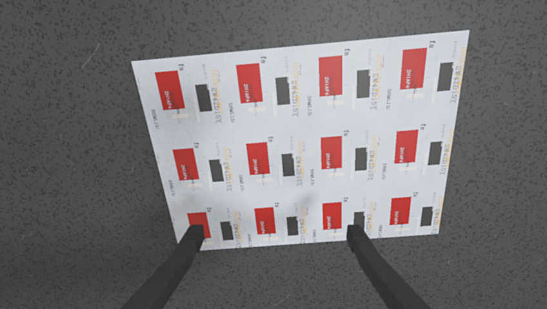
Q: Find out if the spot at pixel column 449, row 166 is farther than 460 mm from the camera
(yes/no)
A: no
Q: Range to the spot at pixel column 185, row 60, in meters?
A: The camera sees the spot at pixel column 185, row 60 at a depth of 0.23 m.
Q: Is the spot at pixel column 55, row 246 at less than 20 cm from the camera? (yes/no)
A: no
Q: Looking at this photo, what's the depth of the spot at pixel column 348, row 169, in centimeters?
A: From where the picture was taken, the spot at pixel column 348, row 169 is about 26 cm away.
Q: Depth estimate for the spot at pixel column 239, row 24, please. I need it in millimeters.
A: Relative to the camera, the spot at pixel column 239, row 24 sits at a depth of 219 mm.
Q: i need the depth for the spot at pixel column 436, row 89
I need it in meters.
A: The camera is separated from the spot at pixel column 436, row 89 by 0.24 m.
